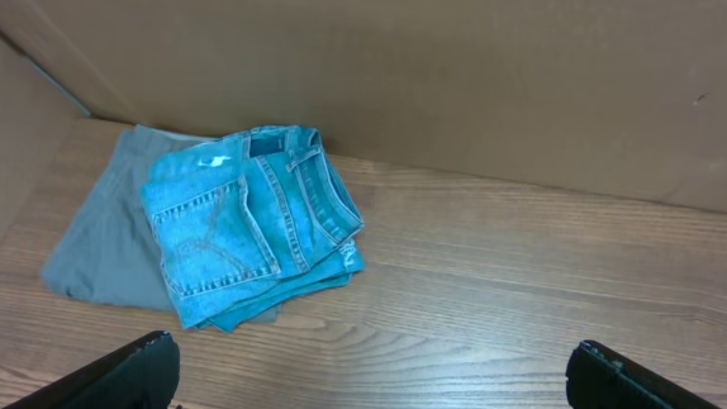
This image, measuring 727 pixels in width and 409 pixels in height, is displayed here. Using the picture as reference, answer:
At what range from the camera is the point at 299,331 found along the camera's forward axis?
532 mm

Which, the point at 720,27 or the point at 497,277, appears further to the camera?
the point at 497,277

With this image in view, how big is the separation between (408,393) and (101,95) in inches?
23.92

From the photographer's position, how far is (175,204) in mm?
514

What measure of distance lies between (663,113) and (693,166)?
127 mm

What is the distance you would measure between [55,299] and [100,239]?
105 mm

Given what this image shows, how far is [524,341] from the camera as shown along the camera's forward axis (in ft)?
1.716

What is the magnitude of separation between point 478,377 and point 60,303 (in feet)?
1.812

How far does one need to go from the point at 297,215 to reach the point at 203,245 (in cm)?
11.8

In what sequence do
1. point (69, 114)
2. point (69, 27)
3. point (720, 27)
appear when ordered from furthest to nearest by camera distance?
point (69, 114), point (69, 27), point (720, 27)

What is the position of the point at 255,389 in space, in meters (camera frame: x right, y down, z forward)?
(-0.131, 0.225, 0.499)

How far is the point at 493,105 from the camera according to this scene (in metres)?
0.485

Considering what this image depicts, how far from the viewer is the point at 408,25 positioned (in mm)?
407

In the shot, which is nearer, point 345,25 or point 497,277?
point 345,25

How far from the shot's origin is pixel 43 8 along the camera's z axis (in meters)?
0.474

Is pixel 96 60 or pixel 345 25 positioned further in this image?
pixel 96 60

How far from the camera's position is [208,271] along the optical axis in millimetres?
483

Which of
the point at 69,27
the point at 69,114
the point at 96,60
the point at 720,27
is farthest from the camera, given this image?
the point at 69,114

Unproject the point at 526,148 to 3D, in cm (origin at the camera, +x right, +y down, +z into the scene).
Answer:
(22.0, -7.5, 54.9)

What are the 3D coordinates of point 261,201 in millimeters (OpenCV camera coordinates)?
(-125, -3, 510)

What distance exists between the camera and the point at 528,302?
1.796 ft

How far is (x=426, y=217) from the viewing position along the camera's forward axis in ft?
1.995

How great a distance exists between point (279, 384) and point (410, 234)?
10.35 inches
